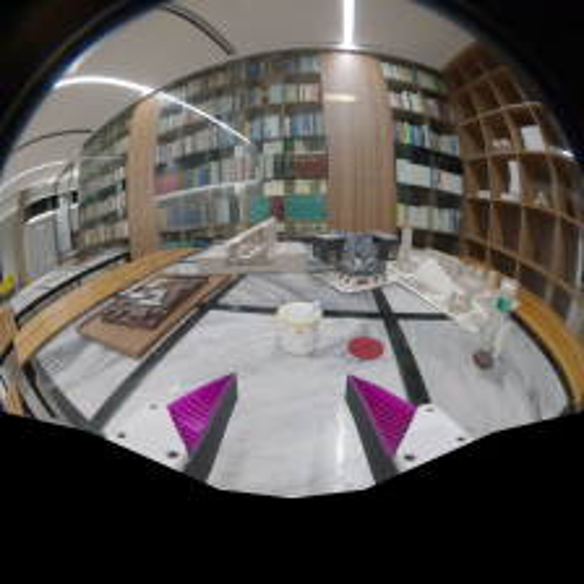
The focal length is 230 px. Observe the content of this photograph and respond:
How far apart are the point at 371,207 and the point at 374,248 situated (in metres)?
1.60

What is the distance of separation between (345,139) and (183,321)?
235.2cm

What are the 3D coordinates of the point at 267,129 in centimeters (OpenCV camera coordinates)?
(-27.8, -180.1, 204.8)

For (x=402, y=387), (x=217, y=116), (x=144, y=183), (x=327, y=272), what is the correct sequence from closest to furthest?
(x=402, y=387), (x=327, y=272), (x=217, y=116), (x=144, y=183)

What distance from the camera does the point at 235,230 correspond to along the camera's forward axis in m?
2.55

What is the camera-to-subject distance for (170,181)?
2412mm

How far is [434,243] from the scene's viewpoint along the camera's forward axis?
2453 millimetres

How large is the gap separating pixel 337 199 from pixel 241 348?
2.13 meters

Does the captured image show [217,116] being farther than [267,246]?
Yes

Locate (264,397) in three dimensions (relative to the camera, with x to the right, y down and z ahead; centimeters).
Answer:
(-5.1, 19.6, 38.7)

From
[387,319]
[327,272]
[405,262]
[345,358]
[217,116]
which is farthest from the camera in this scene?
[217,116]

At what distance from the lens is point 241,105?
194.0 cm

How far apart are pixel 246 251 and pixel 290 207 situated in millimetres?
1481

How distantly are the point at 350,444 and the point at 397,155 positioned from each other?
9.527ft

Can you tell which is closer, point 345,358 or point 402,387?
point 402,387

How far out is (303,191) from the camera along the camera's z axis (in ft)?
7.57

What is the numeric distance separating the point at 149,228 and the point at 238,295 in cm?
275.3

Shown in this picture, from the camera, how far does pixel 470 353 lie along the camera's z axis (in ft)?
1.44

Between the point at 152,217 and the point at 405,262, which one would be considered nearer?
the point at 405,262

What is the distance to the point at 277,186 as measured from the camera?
2.32 metres

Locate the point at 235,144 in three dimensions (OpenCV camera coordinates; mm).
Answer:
(-648, -1687, 2170)

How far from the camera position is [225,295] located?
32.93 inches

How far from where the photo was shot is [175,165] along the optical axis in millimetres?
2327
